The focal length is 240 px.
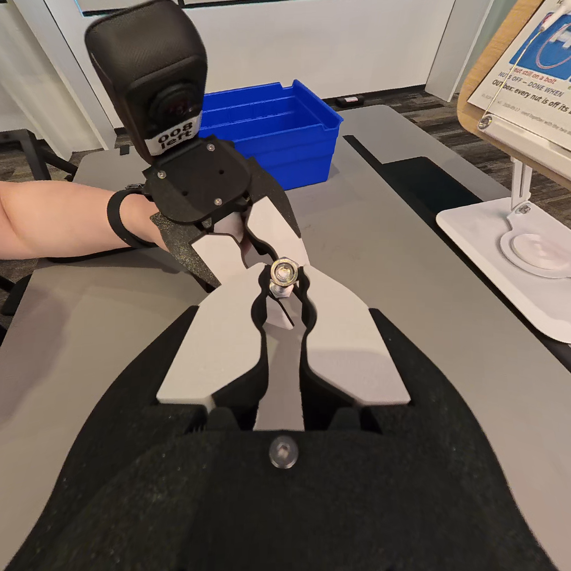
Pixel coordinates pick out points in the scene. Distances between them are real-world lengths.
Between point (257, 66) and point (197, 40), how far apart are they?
286.9 centimetres

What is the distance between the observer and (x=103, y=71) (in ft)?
0.303

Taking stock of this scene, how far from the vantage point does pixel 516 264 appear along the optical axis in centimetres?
30.6

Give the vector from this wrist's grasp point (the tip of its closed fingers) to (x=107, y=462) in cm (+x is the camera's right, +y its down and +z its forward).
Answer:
(-3.7, 4.7, -9.3)

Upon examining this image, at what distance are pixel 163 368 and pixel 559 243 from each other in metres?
0.490

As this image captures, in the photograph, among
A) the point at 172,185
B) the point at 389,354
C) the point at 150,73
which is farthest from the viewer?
the point at 172,185

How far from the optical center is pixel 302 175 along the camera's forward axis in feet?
1.363

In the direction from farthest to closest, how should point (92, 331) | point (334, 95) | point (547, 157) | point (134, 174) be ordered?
1. point (334, 95)
2. point (134, 174)
3. point (92, 331)
4. point (547, 157)

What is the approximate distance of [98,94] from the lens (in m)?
2.029

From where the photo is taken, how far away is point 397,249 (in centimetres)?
33.9

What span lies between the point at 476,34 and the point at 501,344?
11.021 ft

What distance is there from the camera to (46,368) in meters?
0.258

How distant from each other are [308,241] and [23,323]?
37.6 centimetres

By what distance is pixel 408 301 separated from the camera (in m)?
0.290

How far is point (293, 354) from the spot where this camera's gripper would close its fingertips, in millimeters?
142

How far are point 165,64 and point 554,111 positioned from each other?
1.039 feet

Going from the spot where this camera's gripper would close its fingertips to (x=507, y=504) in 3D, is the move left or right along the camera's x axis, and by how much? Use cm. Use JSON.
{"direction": "right", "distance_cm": 4.3}

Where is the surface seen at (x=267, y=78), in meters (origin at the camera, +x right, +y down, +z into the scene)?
(-0.173, -1.991, 2.306)

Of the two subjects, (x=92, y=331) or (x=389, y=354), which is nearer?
(x=389, y=354)

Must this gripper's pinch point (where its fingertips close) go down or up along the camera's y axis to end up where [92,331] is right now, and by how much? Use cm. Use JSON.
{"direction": "down", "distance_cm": 6.4}

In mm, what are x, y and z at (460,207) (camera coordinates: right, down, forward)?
(278, -124, 380)

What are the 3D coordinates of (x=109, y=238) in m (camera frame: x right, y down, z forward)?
(-0.208, -0.056, 0.282)

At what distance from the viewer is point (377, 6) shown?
84.28 inches

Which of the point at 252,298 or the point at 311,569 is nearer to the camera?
the point at 311,569

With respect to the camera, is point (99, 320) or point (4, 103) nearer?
point (99, 320)

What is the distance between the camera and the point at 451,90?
249.9 centimetres

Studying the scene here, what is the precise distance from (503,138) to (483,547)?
323 mm
